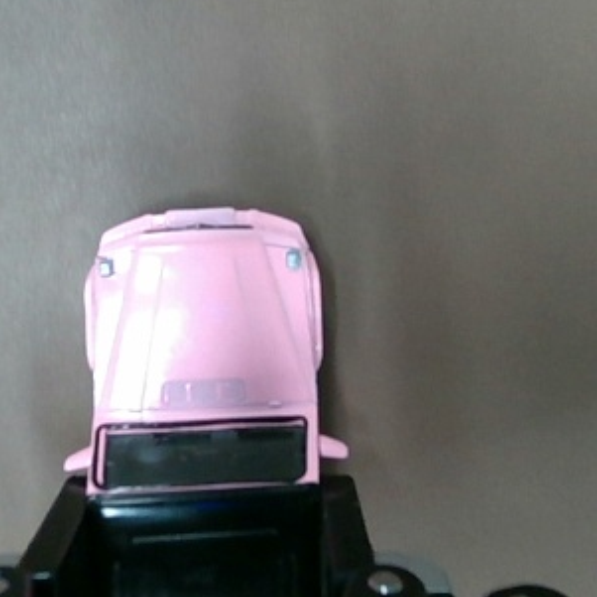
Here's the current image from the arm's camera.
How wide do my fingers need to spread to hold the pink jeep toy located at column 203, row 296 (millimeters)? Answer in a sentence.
Width-wise, the pink jeep toy located at column 203, row 296 comes in at 48mm.
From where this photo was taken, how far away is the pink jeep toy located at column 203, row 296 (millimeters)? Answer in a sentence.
The pink jeep toy located at column 203, row 296 has a depth from the camera of 156mm.
